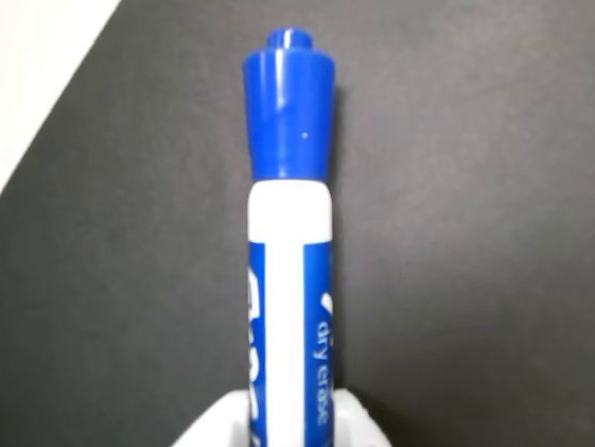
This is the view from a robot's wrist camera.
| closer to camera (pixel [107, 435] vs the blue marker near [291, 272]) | The blue marker near [291, 272]. |
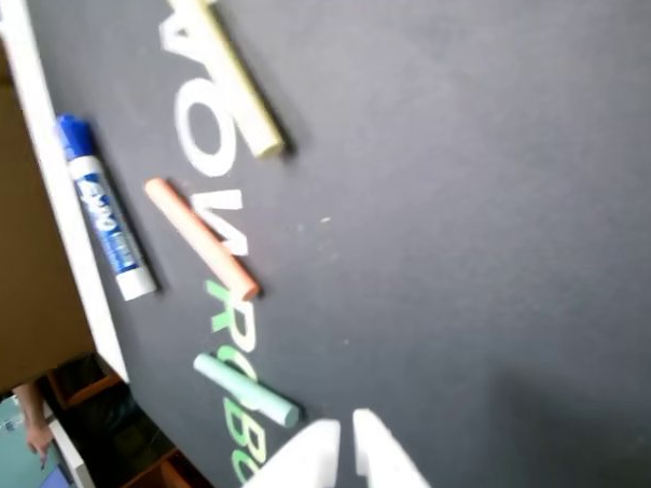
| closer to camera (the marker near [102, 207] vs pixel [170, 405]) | The marker near [102, 207]. |
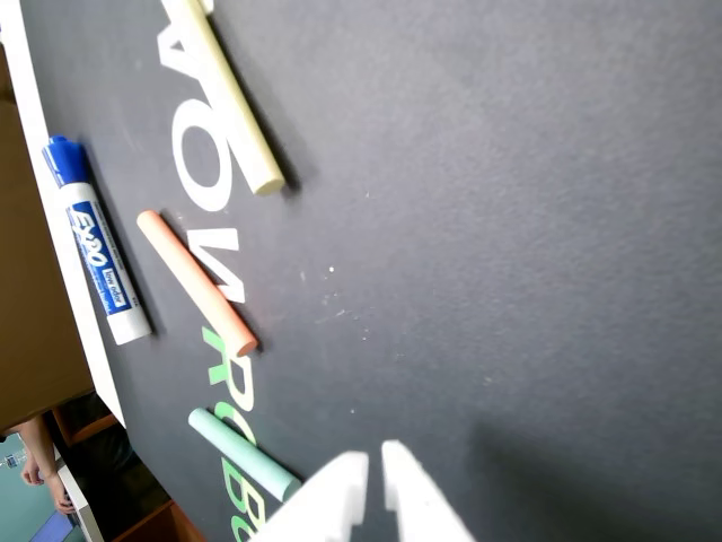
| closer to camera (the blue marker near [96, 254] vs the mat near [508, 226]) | The mat. |
